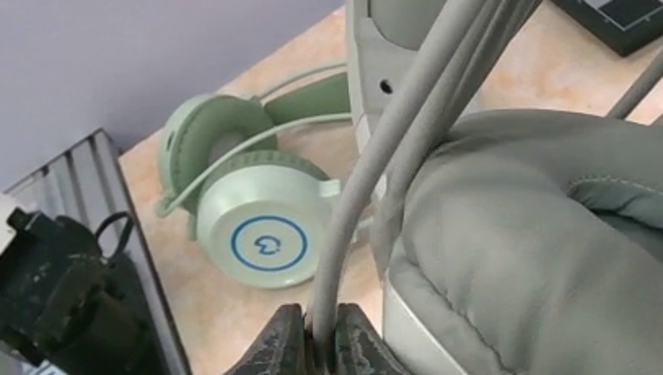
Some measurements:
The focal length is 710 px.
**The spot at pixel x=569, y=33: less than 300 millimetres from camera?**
no

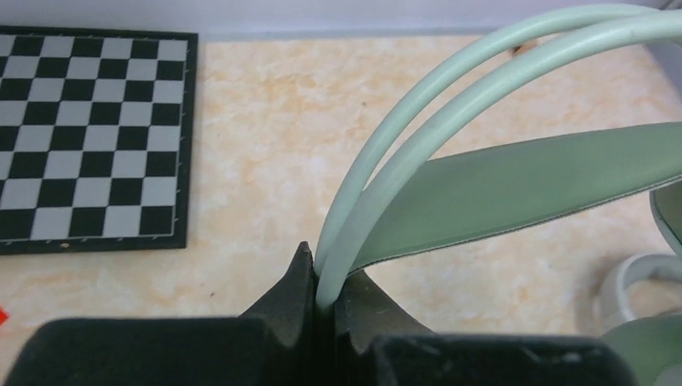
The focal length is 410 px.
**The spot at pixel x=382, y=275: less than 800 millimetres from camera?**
yes

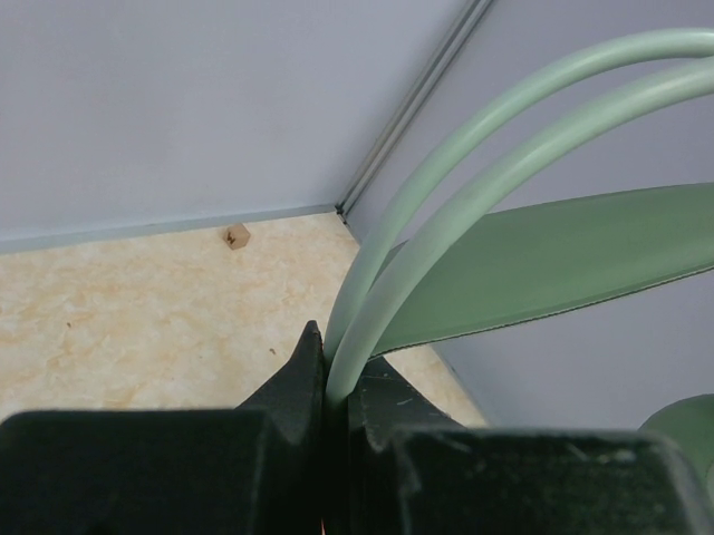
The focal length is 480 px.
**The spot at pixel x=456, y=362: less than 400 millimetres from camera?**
no

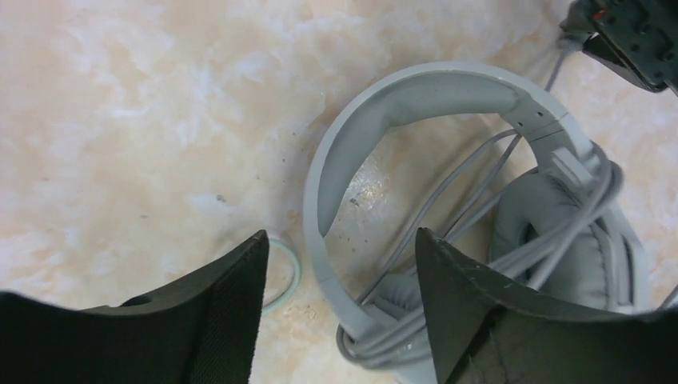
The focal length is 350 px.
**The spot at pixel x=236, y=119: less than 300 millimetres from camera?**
yes

